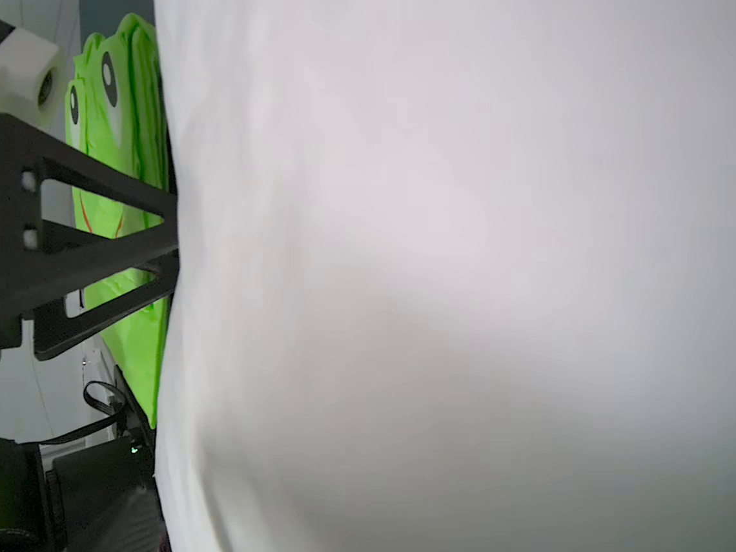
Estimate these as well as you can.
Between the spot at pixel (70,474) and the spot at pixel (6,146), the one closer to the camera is the spot at pixel (6,146).
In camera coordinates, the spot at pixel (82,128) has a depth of 25.6 centimeters.
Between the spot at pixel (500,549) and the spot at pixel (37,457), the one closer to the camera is the spot at pixel (500,549).
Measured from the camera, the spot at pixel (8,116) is 14.9 centimeters away.
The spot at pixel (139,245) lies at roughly 17.1 centimeters from the camera.
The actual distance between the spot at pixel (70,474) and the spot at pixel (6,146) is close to 21.2 centimeters.
